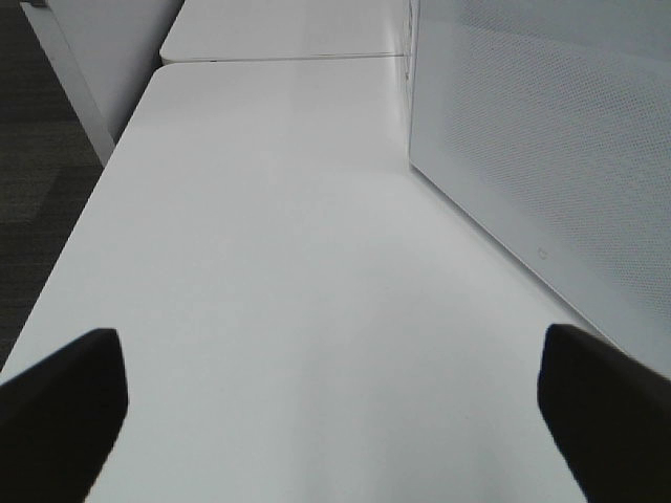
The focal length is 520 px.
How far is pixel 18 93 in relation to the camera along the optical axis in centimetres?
224.8

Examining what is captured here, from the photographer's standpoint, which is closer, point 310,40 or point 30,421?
point 30,421

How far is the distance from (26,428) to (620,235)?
35.3 centimetres

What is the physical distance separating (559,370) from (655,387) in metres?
0.024

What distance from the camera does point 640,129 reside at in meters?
0.297

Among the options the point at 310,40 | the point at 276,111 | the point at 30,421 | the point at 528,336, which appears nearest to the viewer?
the point at 30,421

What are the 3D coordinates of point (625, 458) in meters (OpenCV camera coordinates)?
(0.051, 0.040, 0.092)

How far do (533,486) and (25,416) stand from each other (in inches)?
13.34

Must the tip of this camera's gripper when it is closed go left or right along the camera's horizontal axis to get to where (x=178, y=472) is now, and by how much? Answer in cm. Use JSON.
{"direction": "left", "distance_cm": 10.7}

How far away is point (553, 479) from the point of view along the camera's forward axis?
0.340 m

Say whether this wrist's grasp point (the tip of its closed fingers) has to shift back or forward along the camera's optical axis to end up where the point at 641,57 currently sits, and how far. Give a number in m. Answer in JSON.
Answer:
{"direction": "forward", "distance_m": 0.157}

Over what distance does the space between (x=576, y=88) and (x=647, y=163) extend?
62 mm

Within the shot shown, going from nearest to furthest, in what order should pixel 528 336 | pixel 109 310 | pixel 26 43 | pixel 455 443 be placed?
pixel 455 443 → pixel 528 336 → pixel 109 310 → pixel 26 43

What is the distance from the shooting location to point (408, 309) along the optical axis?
0.435 m

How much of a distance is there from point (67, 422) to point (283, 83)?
63.1 centimetres

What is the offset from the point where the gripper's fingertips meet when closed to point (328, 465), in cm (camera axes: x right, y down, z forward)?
(-0.3, 13.0, 23.5)

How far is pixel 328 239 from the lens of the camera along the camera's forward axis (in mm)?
495

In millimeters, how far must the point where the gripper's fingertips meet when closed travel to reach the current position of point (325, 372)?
293

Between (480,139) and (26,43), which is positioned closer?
(480,139)

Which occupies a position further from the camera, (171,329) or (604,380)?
(171,329)

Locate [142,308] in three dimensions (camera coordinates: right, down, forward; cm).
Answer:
(-16.9, 7.0, 45.8)

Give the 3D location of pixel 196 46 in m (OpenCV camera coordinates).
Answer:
(-0.202, -0.269, 0.768)

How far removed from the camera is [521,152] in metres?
0.391

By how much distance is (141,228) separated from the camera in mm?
525

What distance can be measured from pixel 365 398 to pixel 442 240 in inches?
6.71

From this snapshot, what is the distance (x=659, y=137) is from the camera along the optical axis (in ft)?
0.944

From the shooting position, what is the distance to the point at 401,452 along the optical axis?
35.8 centimetres
